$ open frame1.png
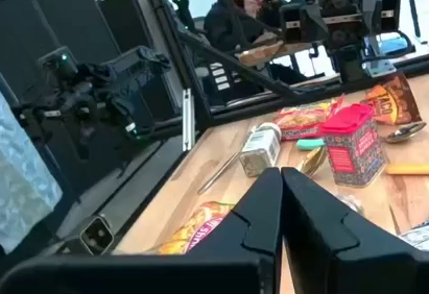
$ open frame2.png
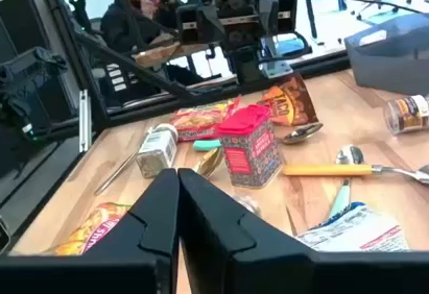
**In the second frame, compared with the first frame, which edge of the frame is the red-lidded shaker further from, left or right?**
right

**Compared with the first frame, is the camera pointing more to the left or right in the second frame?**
right

